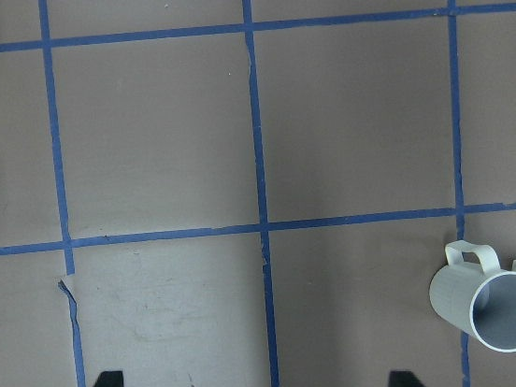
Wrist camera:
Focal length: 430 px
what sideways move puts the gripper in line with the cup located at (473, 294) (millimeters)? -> Roughly 248mm to the right for the cup located at (473, 294).
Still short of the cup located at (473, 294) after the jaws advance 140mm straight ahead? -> Yep
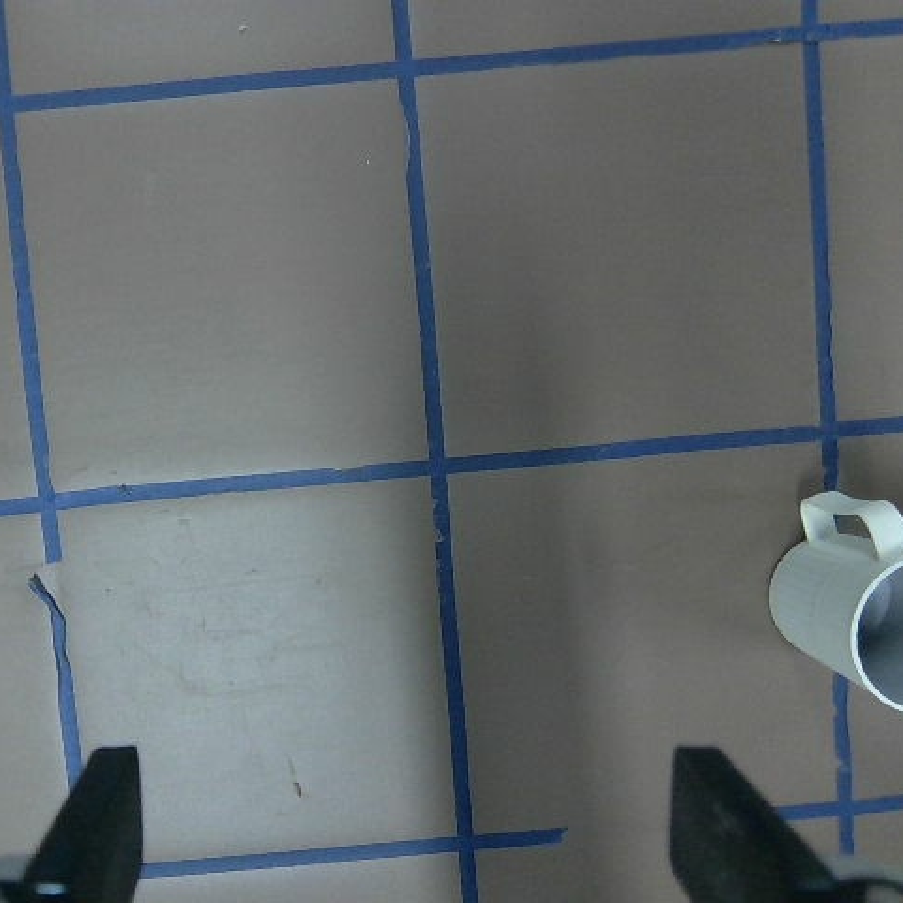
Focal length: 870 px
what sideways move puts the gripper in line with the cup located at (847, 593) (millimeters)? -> Roughly 258mm to the right for the cup located at (847, 593).
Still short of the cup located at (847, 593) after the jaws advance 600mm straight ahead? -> Nope
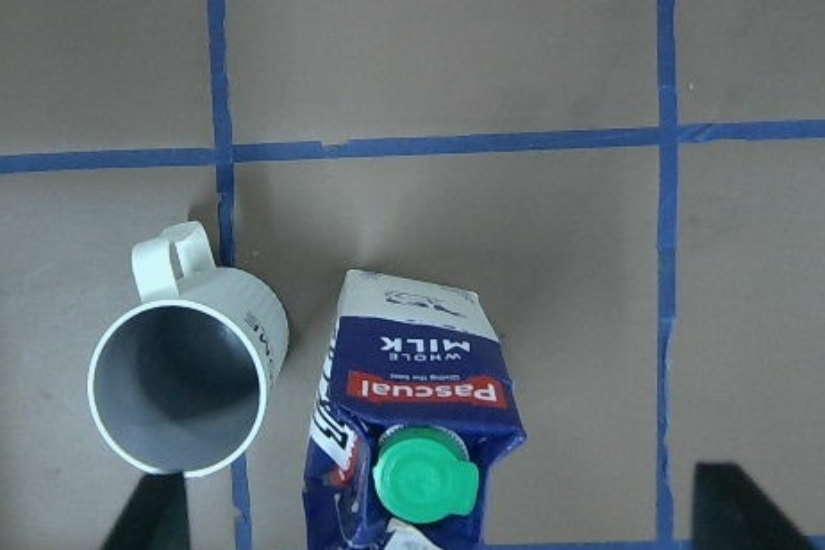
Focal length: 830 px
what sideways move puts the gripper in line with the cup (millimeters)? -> Roughly 119mm to the left for the cup.
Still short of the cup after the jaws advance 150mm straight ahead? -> Yep
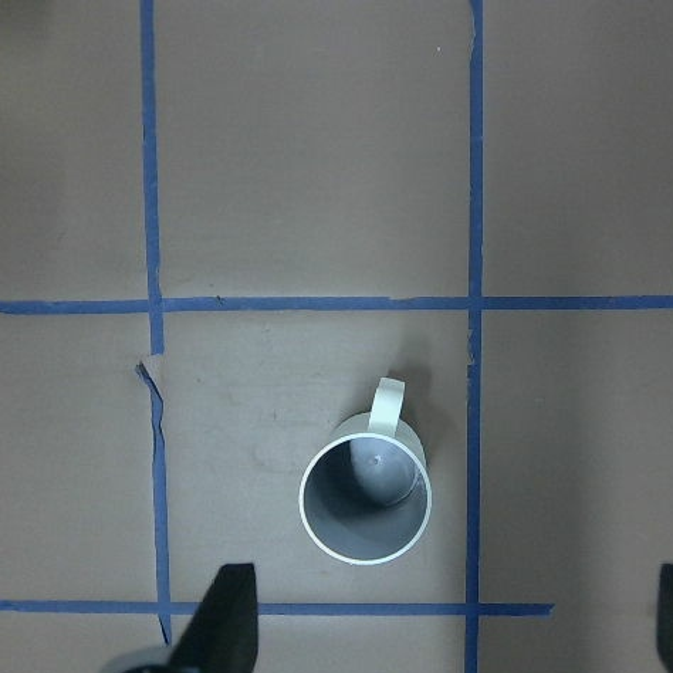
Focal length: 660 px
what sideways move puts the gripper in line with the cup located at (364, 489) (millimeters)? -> Roughly 44mm to the left for the cup located at (364, 489).
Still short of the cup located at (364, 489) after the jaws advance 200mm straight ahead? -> Yep
